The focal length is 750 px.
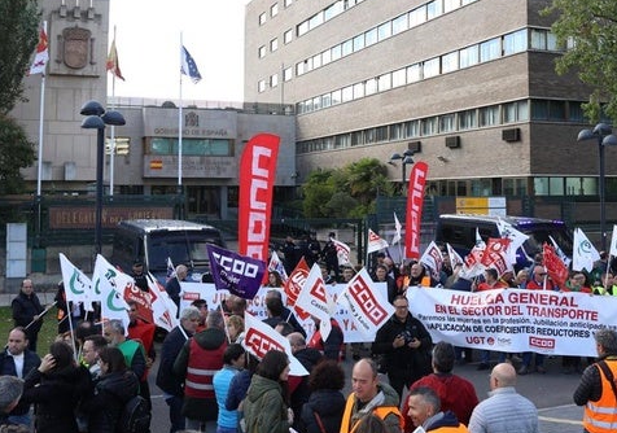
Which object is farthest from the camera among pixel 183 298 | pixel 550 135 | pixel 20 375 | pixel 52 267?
pixel 550 135

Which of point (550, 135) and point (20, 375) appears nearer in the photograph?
point (20, 375)

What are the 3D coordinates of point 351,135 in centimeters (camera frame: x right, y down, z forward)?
(305, -568, 5204)

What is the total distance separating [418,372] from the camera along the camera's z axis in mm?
8705

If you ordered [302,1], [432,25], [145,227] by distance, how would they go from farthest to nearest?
[302,1]
[432,25]
[145,227]

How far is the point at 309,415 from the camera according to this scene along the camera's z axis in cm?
576

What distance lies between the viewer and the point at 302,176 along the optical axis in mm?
60071

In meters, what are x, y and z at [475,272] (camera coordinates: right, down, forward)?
(3.51, 1.18, 15.68)

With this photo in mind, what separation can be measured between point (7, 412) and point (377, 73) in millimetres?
44673

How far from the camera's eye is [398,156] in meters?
33.0

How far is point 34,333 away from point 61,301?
123 centimetres

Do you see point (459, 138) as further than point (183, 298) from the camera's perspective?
Yes

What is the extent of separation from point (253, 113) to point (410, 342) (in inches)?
1984

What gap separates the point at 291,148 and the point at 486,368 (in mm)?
48580

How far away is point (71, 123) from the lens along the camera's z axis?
142 ft

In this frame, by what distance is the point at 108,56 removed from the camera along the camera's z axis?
143 ft

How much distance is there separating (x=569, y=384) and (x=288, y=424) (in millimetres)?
7330

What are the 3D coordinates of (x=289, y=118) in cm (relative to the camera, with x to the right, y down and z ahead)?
(-151, -799, 6082)

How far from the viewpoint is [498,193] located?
36.5m

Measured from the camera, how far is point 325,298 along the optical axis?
378 inches

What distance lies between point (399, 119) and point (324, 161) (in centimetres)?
1172

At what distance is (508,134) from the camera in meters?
35.2

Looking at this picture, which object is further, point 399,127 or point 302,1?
point 302,1
